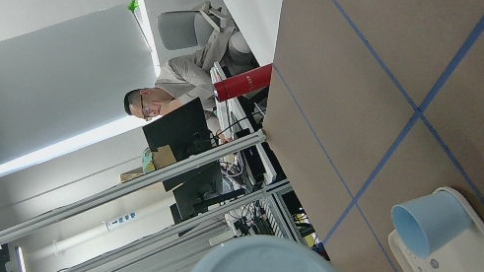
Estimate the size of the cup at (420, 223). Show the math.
Real size ≈ 10.1 cm
Edge pixels: (400, 238), (456, 199)
Apparent size = √((456 - 400)² + (238 - 199)²) = 68 px
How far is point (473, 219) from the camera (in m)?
0.614
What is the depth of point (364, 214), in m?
0.982
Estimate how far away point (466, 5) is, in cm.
51.2
